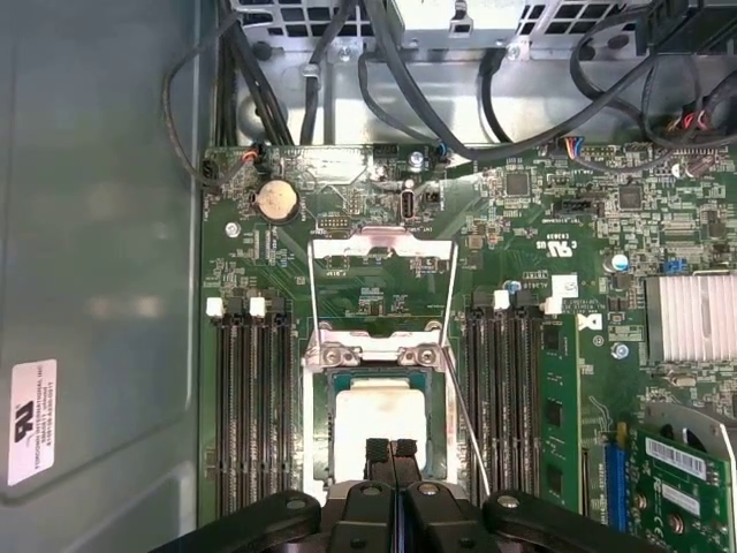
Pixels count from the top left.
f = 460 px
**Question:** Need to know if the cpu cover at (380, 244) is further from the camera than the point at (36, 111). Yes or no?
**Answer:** yes

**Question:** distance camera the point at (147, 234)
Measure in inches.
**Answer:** The point at (147, 234) sits about 7.2 inches away.

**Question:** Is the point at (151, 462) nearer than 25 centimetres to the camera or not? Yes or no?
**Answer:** yes

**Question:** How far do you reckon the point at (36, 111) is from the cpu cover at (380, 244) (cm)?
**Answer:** Just about 14.7 centimetres.

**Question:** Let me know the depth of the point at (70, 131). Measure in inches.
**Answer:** The camera is 5.1 inches from the point at (70, 131).

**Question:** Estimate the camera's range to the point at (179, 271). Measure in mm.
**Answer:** Somewhere near 214 millimetres.

